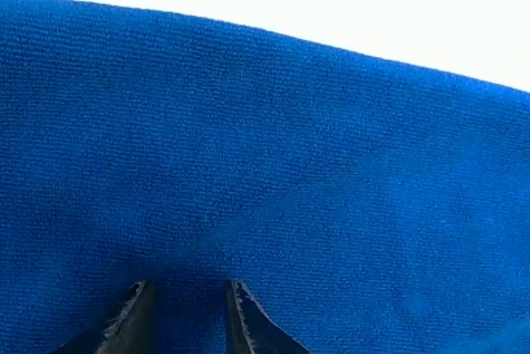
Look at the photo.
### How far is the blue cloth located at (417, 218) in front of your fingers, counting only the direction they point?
Roughly 2.9 centimeters.

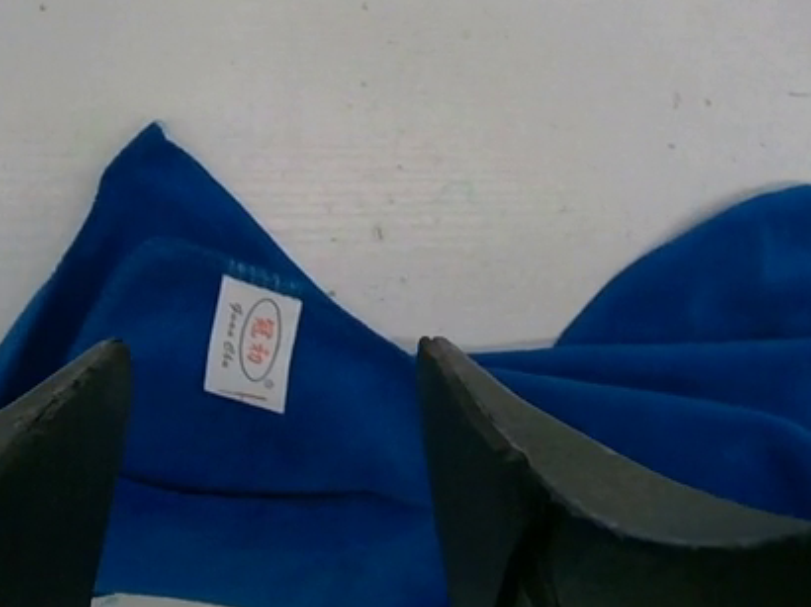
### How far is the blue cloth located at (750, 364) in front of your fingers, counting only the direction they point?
Roughly 7.7 centimeters.

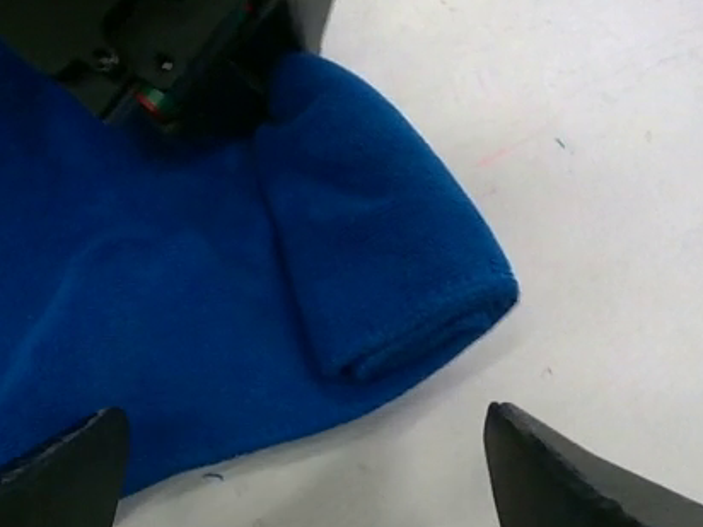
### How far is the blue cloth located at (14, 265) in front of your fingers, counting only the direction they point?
Roughly 4.5 centimeters.

